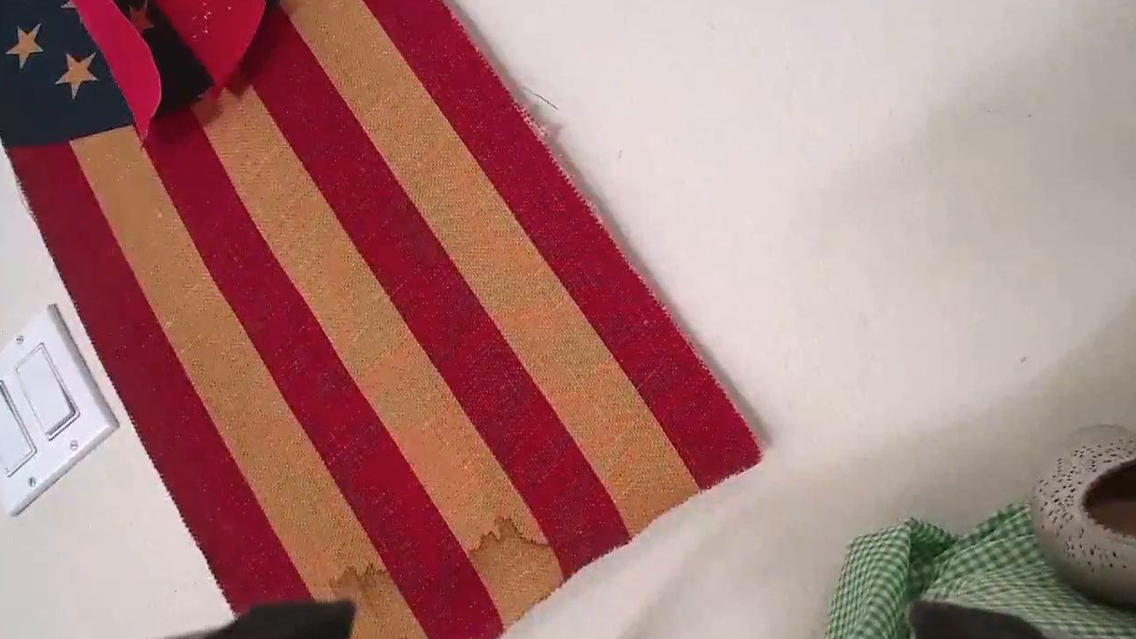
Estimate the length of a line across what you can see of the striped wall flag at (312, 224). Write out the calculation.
Real span ≈ 33.3 cm
Opposite edges: (107, 369), (507, 89)
Apparent span = √((507 - 107)² + (369 - 89)²) = 488 px
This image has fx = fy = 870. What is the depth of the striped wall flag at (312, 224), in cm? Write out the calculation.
Depth = focal length · real span / apparent span = 870 · 33.3 / 488 = 59.4 cm
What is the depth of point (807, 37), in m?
0.55
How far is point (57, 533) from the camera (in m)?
0.59
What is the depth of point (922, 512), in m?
0.51
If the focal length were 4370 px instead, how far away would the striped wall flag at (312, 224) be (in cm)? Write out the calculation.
Depth = focal length · real span / apparent span = 4370 · 33.3 / 488 = 298.2 cm
